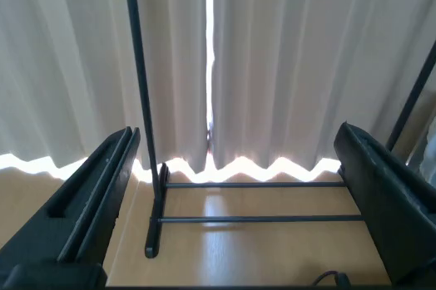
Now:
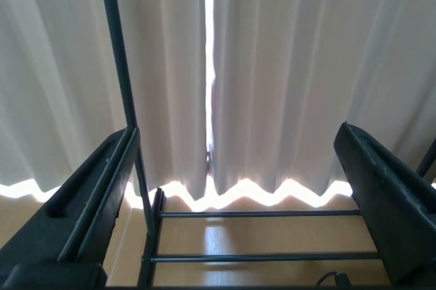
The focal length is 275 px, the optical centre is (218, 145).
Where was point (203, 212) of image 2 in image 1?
[203, 183]
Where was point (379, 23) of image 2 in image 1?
[353, 13]
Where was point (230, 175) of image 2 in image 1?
[228, 152]
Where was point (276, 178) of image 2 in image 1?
[269, 155]
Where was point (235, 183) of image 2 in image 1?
[233, 159]
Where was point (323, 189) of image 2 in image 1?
[311, 165]
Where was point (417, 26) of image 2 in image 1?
[386, 15]
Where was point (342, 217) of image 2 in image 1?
[329, 188]
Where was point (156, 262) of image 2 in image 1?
[163, 223]
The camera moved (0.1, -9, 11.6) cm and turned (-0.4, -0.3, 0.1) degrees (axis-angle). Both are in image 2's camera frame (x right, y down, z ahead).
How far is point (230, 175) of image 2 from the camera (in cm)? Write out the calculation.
Match in image 1: (228, 152)
Lens distortion: small
Corrected for the turn = (228, 152) rotated by (0.4, 0.3, -0.1) degrees = (229, 150)
Parallax in y = 150 - 175 = -25 px
Pixels from centre = 150 - 145 = 5 px
Depth = (focal length * move down - pixels from centre * move ahead) / parallax = (275 * (-9) - 5 * 11.6) / (-25) = (-2475 - 58) / (-25) = -2533 / (-25) = 101.3 cm
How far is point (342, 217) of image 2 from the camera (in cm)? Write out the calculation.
Match in image 1: (329, 188)
Lens distortion: small
Corrected for the turn = (329, 188) rotated by (0.4, 0.3, -0.1) degrees = (331, 186)
Parallax in y = 186 - 217 = -31 px
Pixels from centre = 186 - 145 = 41 px
Depth = (focal length * move down - pixels from centre * move ahead) / parallax = (275 * (-9) - 41 * 11.6) / (-31) = (-2475 - 475.6) / (-31) = -2950.6 / (-31) = 95.2 cm
